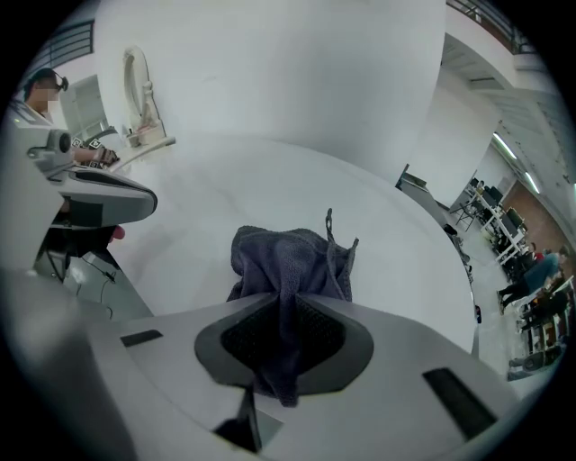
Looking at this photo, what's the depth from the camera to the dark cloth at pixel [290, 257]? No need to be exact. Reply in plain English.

Roughly 5 in from the viewpoint.

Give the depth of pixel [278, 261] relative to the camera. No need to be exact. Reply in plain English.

It's roughly 5 in from the lens.

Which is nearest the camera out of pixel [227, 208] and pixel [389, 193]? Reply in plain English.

Pixel [227, 208].

